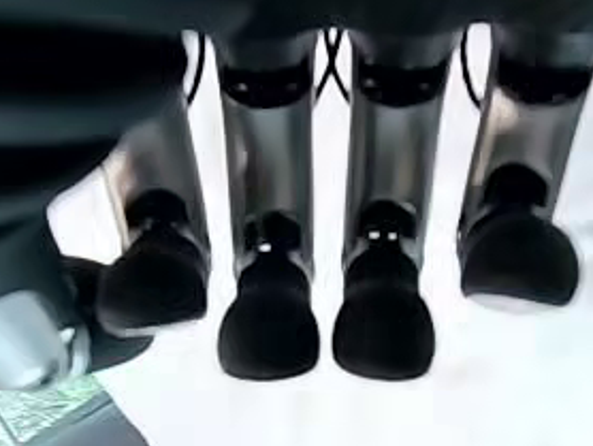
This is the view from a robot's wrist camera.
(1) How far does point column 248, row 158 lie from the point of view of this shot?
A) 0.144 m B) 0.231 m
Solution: A)
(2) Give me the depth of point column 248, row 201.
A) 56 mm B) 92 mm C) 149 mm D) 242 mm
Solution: C)
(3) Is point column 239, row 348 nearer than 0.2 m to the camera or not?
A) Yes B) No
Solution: A)
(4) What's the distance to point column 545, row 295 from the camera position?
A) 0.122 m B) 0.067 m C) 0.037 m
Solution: A)
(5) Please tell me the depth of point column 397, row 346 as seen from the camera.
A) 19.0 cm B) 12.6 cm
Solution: B)
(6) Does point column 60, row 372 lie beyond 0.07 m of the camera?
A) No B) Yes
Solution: B)
